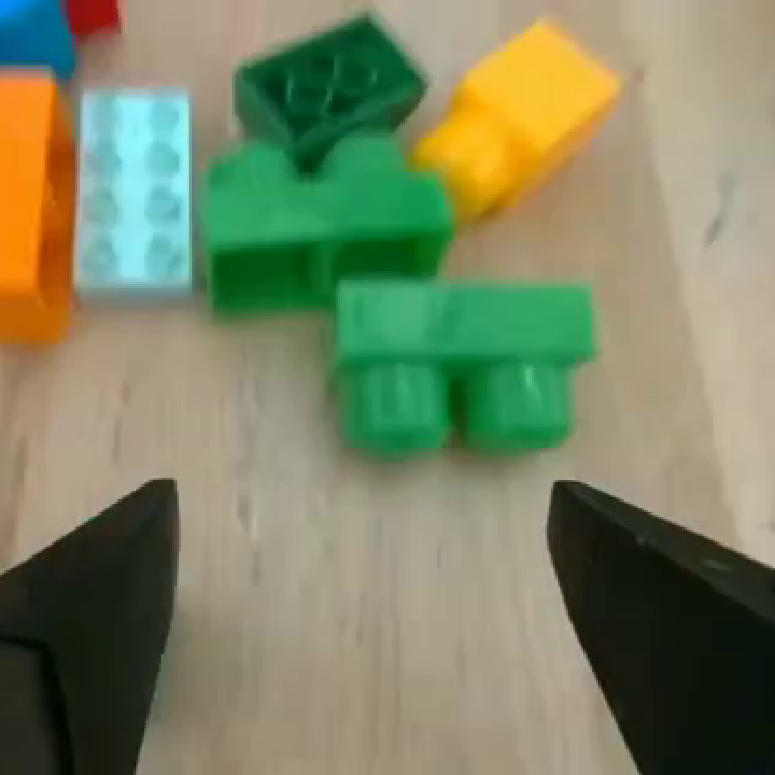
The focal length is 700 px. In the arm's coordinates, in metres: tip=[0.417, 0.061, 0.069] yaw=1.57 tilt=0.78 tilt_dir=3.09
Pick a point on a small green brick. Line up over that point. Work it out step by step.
Small green brick: at (339, 85)
Spot straight below the gripper: (332, 579)
Gap right in the image ≈ 0.001 m
Gap up in the image ≈ 0.132 m
Image right, in the arm's axes = (cos(yaw), sin(yaw)) = (cos(1.57), sin(1.57)) = (0.001, 1.000)
Image up, in the arm's axes = (-sin(yaw), cos(yaw)) = (-1.000, 0.001)
Move = gap right × image right + gap up × image up = 0.001 × (0.001, 1.000) + 0.132 × (-1.000, 0.001) = (-0.132, 0.001) m
Target = tip + move = (0.417, 0.061) + (-0.132, 0.001) = (0.285, 0.062) m
Length of the move = √((-0.132)² + 0.001²) = 0.132 m
Already lined up (within 0.02 m)? 0.132 ≥ 0.02, so no
